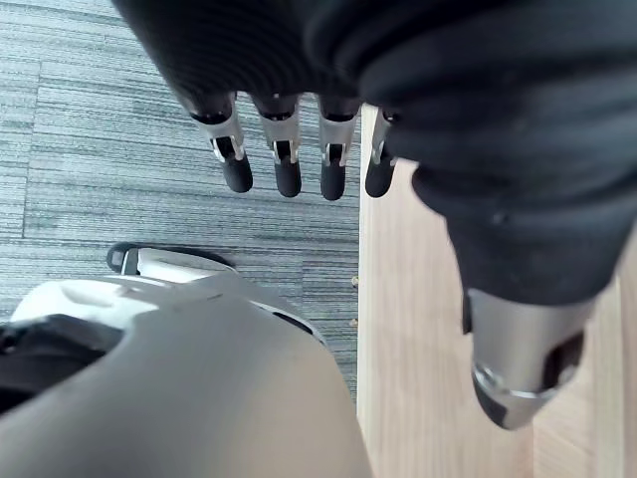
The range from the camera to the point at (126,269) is 51 cm.
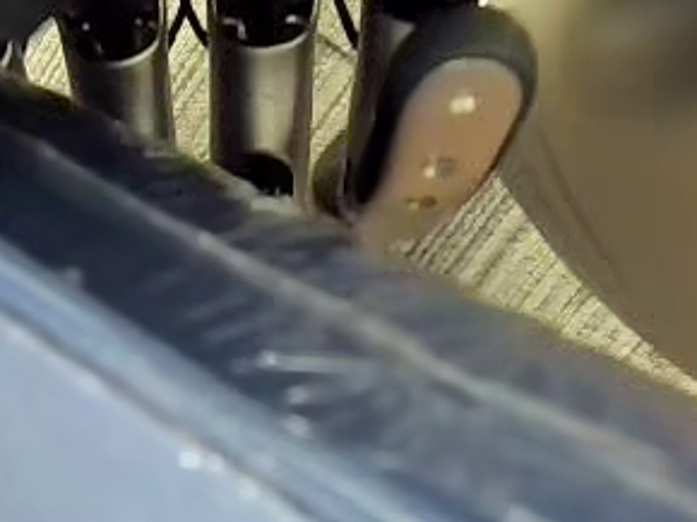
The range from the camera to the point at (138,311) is 6 cm.
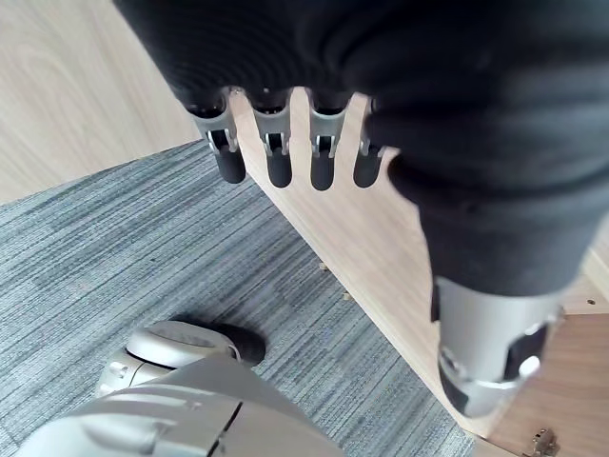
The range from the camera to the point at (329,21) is 5 cm.
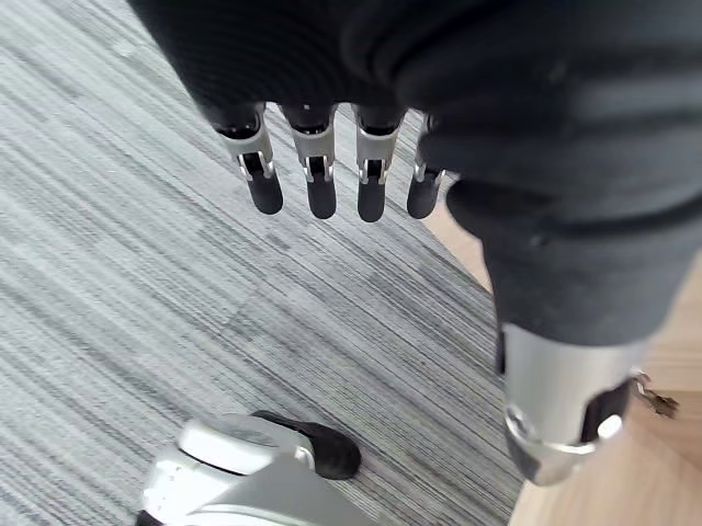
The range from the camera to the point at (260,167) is 15 cm.
